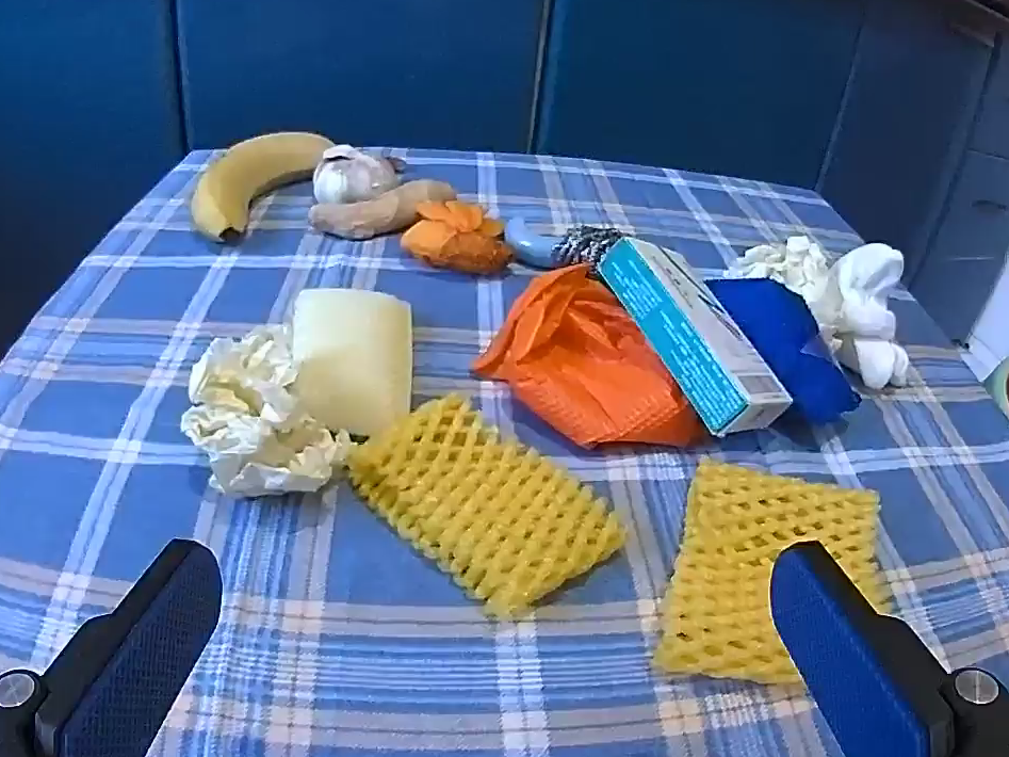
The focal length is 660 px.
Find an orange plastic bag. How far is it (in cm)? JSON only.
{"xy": [572, 355], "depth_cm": 27.4}
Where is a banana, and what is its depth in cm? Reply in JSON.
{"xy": [264, 163], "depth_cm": 41.5}
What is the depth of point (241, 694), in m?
0.166
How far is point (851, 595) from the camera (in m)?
0.084
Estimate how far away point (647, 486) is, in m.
0.249
